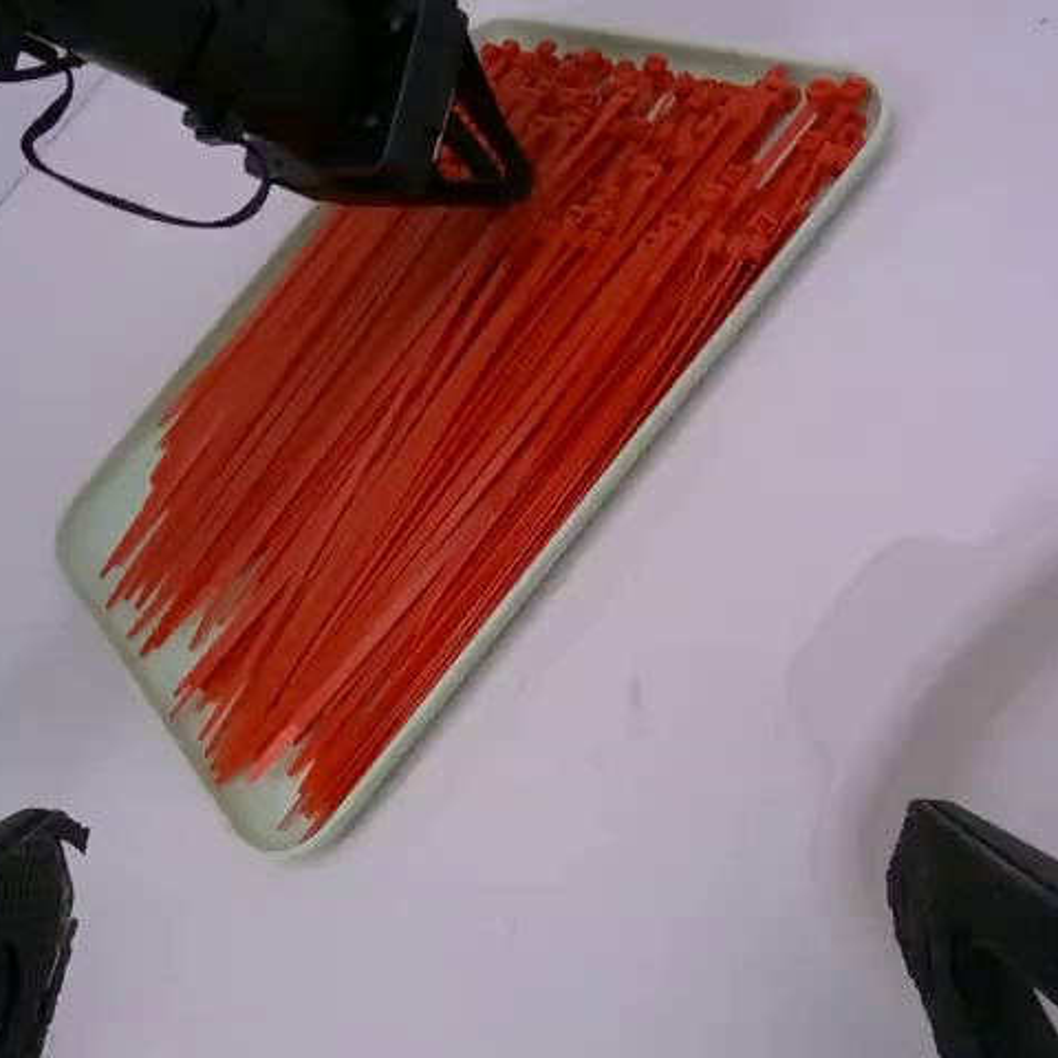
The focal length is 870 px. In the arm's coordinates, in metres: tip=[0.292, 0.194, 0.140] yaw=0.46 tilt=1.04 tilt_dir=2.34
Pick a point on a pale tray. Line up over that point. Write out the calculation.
Pale tray: pixel (106, 514)
Where the gripper would land: (792, 953)
Offset right in the image ≈ -0.308 m
Offset up in the image ≈ 0.217 m
Image right, in the arm's axes = (cos(yaw), sin(yaw)) = (cos(0.46), sin(0.46)) = (0.896, 0.444)
Image up, in the arm's axes = (-sin(yaw), cos(yaw)) = (-0.444, 0.896)
Move = offset right · image right + offset up · image up = -0.308 · (0.896, 0.444) + 0.217 · (-0.444, 0.896) = (-0.372, 0.058) m
Goal = tip + move = (0.292, 0.194) + (-0.372, 0.058) = (-0.080, 0.252) m
Distance to move = √((-0.372)² + 0.058²) = 0.376 m
Lined up before moving (within 0.02 m)? 0.376 ≥ 0.02, so no
